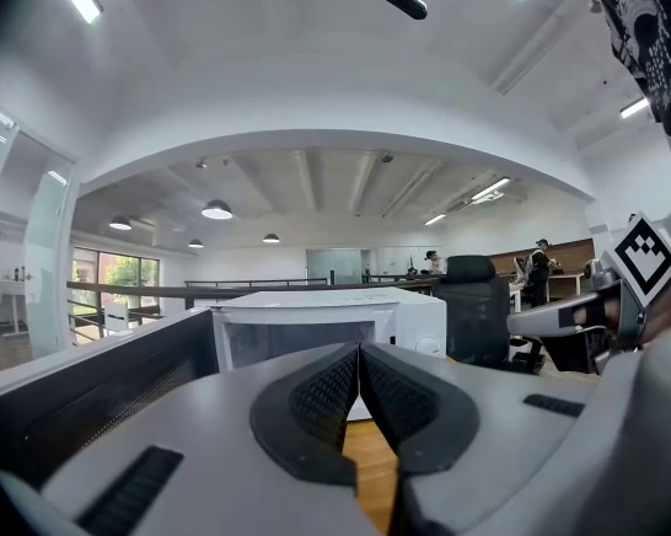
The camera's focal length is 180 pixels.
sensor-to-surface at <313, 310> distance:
31.3 cm
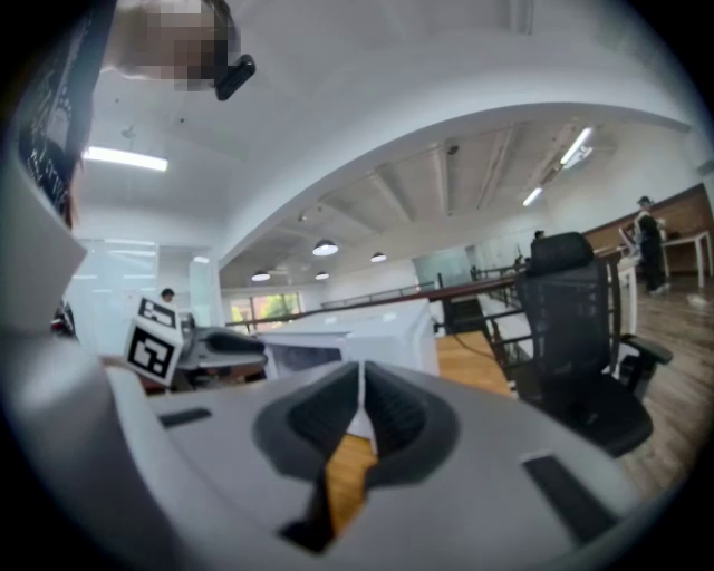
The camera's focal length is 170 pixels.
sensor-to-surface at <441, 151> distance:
267.1 cm
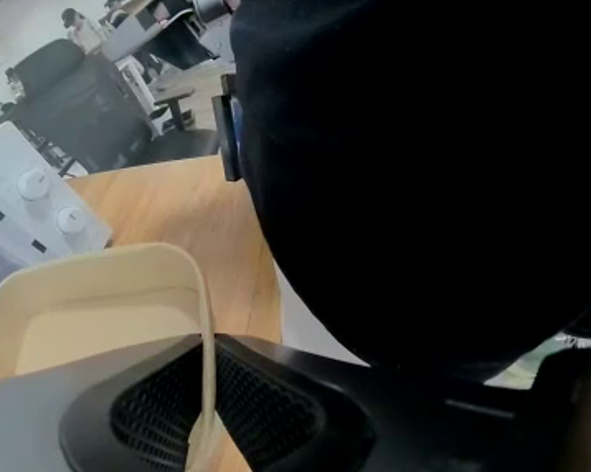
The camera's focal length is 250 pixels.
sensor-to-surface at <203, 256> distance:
31.4 cm
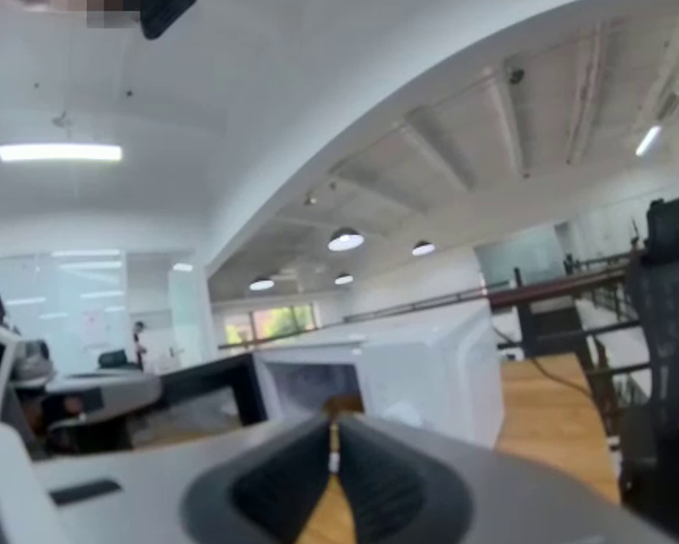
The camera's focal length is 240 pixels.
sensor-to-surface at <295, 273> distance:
561.7 cm
